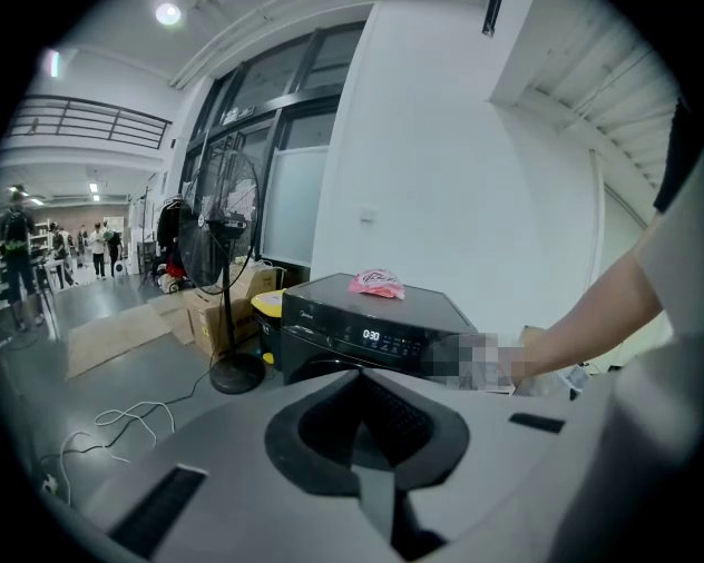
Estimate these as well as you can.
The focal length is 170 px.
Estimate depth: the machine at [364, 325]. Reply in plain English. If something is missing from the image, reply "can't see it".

Maybe 42.4 cm.

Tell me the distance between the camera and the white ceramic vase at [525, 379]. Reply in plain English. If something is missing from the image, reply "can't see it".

can't see it

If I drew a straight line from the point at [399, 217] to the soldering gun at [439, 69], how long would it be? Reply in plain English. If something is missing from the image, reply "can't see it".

can't see it

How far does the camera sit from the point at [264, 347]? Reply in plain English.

It's 121.5 cm away.

